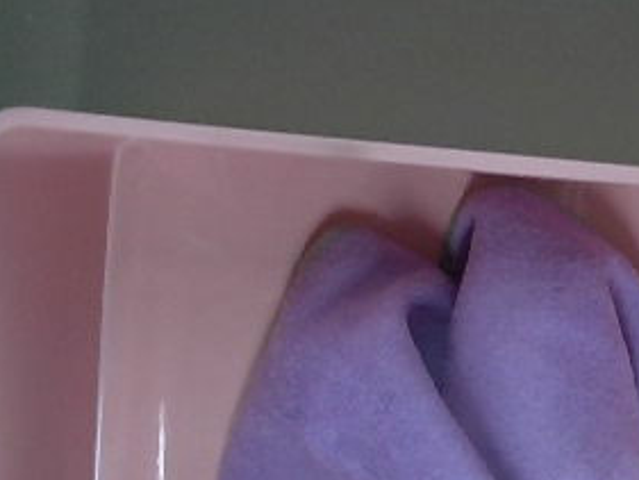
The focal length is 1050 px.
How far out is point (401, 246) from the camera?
0.347 m

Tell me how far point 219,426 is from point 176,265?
57 mm

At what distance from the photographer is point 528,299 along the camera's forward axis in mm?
304

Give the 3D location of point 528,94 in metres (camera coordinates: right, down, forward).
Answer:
(0.069, -0.048, 0.341)

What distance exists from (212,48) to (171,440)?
0.131 meters

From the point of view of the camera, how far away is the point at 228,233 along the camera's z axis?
0.350 meters

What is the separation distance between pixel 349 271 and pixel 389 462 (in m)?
0.062

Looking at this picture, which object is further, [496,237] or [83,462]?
[83,462]

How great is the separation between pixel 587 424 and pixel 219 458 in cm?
13.1

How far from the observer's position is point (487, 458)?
0.293m

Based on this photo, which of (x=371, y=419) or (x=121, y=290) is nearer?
(x=371, y=419)

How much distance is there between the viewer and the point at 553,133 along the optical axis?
0.342m

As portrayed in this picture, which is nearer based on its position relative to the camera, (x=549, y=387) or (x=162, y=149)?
(x=549, y=387)

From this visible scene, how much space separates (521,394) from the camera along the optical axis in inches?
11.65

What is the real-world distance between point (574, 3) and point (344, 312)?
0.126m

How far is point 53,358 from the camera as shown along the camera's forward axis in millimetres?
313

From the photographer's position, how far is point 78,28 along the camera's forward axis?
344mm

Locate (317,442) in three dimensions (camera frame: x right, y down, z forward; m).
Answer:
(0.000, 0.058, 0.307)

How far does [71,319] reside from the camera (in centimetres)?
32.5

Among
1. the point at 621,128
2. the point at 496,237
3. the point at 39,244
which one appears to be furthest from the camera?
the point at 621,128

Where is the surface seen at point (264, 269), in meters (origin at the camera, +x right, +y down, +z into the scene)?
(-0.018, 0.010, 0.352)

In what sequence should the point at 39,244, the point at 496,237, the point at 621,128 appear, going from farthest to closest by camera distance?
1. the point at 621,128
2. the point at 496,237
3. the point at 39,244

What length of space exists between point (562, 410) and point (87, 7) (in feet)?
0.633
